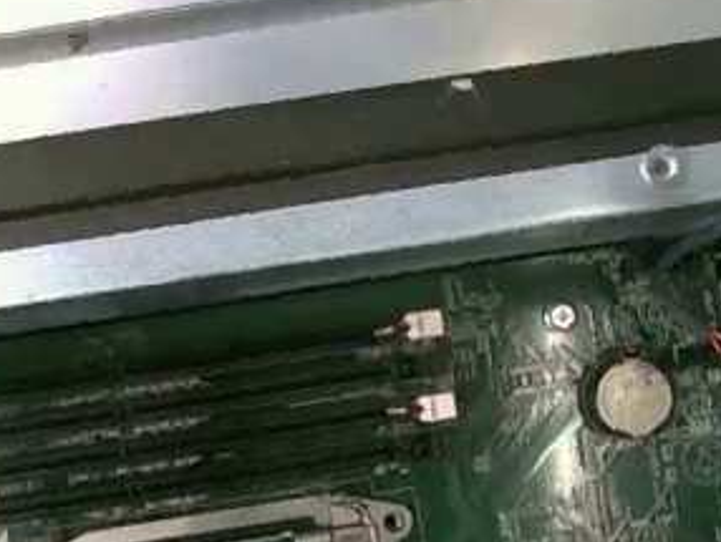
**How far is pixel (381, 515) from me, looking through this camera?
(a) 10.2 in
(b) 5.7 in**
(a) 10.2 in

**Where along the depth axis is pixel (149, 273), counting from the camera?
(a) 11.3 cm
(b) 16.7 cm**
(a) 11.3 cm

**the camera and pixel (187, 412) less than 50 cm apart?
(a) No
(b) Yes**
(b) Yes

